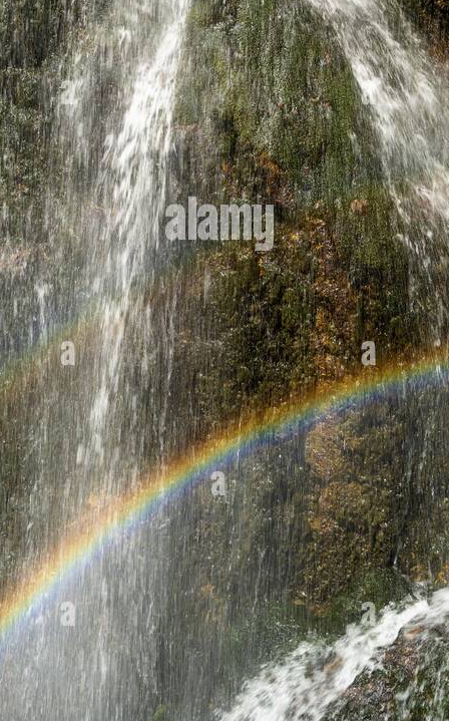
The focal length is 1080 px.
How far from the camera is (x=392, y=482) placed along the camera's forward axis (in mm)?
6363

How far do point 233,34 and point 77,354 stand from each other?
6.95ft

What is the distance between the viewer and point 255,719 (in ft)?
19.5

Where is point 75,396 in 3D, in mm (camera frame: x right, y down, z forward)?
(-859, 204, 6250)

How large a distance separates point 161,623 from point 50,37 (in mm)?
3501

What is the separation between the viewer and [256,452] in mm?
6199

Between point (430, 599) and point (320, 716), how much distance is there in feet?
3.31

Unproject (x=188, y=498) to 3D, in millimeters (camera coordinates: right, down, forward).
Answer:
(-201, 776, 6175)

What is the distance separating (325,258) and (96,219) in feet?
4.47

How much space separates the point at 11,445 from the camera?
246 inches

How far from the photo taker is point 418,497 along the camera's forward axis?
643 cm

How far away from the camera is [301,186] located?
6282mm

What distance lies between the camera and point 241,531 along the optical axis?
6208 mm

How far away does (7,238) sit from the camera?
20.6 ft

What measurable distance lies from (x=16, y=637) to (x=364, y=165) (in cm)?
340

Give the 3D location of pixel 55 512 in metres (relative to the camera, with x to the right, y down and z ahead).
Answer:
(-0.97, 0.87, 6.27)

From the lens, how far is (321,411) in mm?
6248

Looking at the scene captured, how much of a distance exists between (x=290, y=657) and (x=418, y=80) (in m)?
3.68
